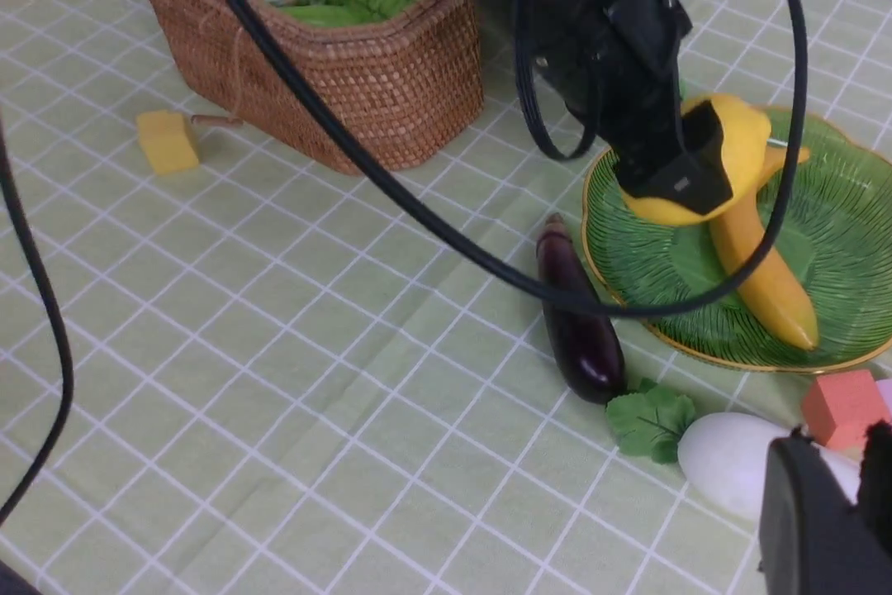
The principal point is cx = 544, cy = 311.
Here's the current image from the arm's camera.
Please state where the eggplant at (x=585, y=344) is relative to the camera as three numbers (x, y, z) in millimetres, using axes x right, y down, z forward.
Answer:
(26, 21, 478)
